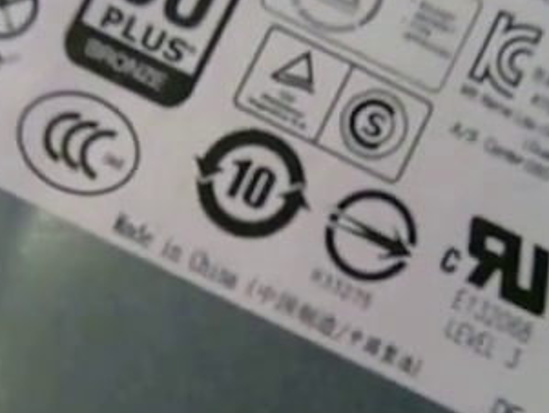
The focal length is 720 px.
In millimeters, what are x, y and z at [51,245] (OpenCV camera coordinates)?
(-14, 3, 45)

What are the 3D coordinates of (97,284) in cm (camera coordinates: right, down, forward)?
(-1.1, 0.5, 4.5)

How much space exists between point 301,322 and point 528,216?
0.053ft

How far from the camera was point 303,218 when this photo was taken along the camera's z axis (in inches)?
1.82

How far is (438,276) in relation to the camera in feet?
0.151

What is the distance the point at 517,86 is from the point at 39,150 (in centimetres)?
3.1

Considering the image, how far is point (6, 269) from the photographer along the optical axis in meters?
0.045

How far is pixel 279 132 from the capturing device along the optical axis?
4.7 cm

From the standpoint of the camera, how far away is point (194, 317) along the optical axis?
45 mm

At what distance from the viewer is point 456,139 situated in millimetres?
47

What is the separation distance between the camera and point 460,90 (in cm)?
4.8

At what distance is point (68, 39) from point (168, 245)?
0.048 ft

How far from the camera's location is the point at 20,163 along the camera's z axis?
4.6 cm

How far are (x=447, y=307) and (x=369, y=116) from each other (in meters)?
0.013

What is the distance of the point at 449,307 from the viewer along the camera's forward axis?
46 mm

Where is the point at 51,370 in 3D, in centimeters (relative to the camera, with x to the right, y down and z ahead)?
(-1.4, 1.0, 4.4)
